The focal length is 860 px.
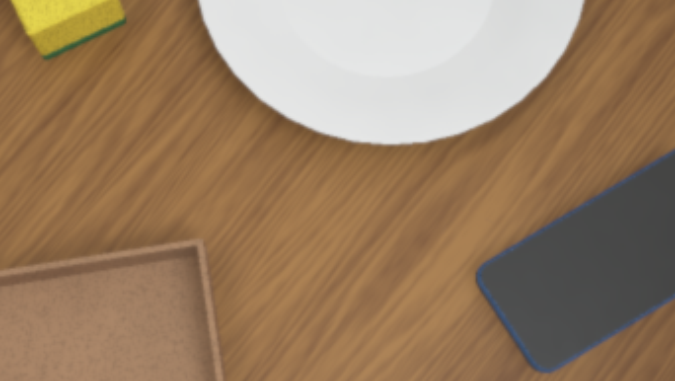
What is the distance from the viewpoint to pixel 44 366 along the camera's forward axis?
485mm

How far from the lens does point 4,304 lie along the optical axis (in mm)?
495

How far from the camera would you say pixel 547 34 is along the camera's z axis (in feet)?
1.787

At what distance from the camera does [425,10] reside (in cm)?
56.2

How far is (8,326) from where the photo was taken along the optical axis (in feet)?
1.610

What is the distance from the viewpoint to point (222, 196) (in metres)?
0.524

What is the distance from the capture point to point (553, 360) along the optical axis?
497mm

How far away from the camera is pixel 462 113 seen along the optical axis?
527mm

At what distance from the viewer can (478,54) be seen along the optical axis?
21.71 inches
